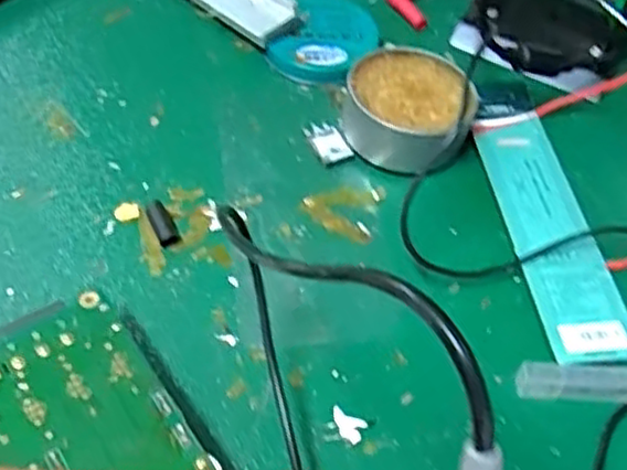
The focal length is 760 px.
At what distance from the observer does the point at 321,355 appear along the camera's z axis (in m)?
0.317

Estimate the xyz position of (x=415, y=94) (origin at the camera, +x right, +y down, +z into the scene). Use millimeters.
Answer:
(51, -71, 382)

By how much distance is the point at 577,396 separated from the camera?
1.007 feet

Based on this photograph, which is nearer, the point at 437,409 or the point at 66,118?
the point at 437,409

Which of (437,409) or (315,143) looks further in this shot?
(315,143)

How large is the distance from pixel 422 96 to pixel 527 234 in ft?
0.291

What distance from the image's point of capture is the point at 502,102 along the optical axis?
1.317 feet

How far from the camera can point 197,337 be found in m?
0.318

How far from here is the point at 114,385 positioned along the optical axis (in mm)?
274

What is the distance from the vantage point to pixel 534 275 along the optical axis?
1.102 feet

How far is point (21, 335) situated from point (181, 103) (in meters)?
0.167

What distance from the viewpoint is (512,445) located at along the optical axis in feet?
0.979

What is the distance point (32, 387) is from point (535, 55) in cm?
27.2

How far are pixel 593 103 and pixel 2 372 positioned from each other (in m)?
0.330

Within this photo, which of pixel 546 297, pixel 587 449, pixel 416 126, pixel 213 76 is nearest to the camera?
pixel 587 449

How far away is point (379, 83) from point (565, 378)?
0.545 ft

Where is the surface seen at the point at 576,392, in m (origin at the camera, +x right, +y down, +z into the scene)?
(0.106, 0.063, 0.306)

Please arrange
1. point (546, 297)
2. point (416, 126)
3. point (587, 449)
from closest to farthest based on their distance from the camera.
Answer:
point (587, 449)
point (546, 297)
point (416, 126)

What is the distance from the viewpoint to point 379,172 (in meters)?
0.376

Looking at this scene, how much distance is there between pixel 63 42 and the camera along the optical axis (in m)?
0.425

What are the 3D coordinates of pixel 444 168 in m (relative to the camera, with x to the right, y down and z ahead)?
(0.067, -0.034, 0.387)

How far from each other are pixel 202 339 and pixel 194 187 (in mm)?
85
